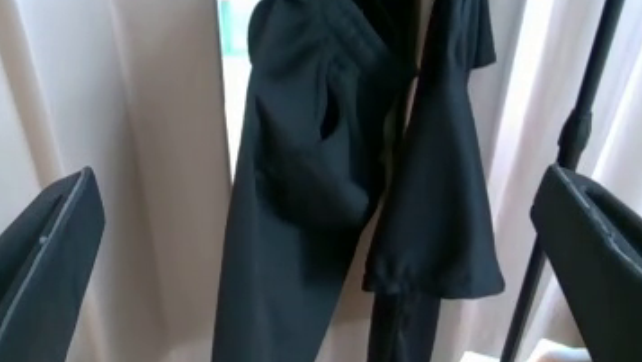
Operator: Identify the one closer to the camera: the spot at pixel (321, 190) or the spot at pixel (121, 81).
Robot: spot at pixel (321, 190)
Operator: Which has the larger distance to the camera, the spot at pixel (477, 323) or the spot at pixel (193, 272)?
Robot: spot at pixel (477, 323)
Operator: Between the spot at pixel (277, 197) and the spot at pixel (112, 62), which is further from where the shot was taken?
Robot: spot at pixel (112, 62)
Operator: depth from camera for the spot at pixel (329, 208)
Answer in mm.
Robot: 573
